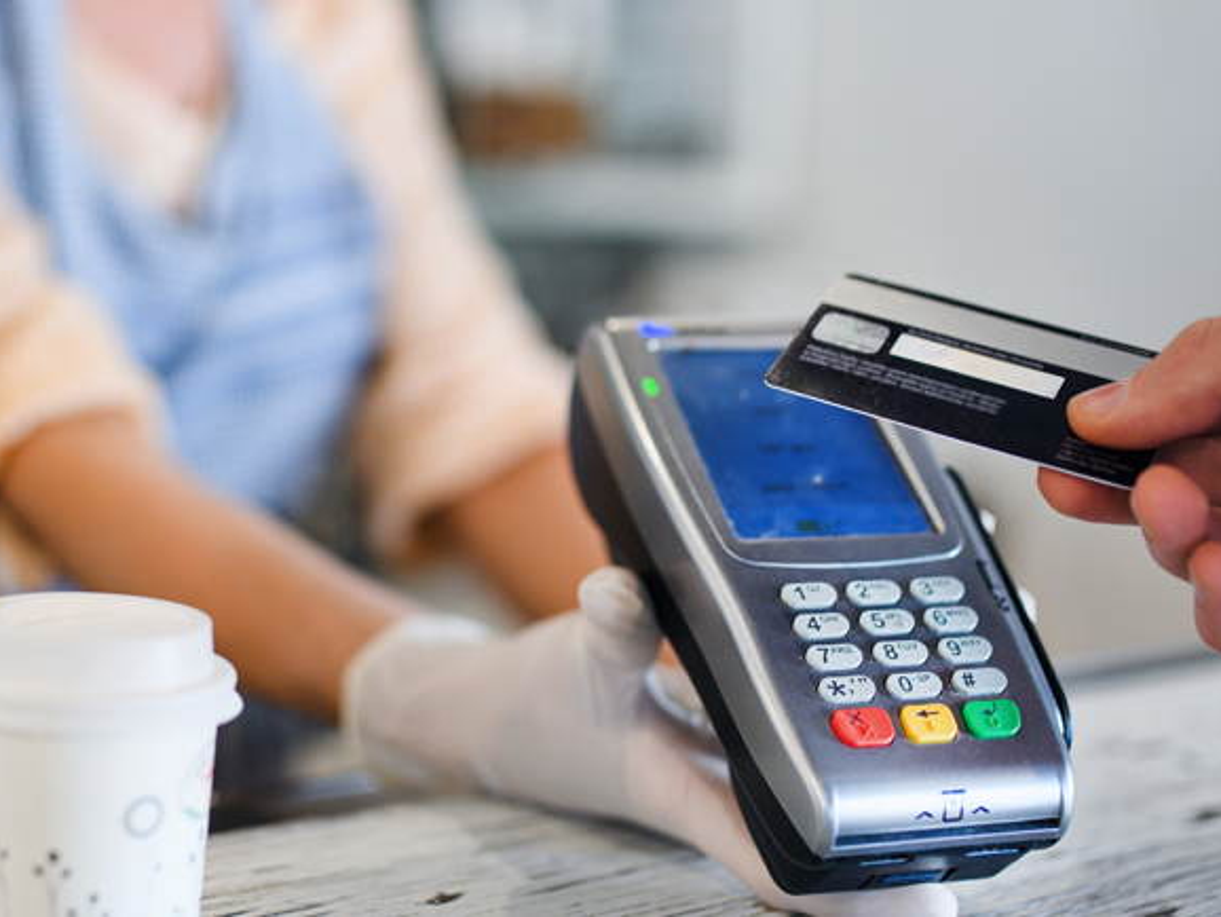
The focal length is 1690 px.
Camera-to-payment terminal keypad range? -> 364 millimeters.
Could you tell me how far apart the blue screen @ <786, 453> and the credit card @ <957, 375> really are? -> 63 millimeters.
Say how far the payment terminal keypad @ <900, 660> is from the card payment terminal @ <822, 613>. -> 19 millimeters.
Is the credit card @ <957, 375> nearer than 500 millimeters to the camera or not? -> Yes.
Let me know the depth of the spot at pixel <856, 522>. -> 400 millimeters.
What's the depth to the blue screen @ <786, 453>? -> 411 millimeters.
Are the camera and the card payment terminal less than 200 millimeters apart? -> No.
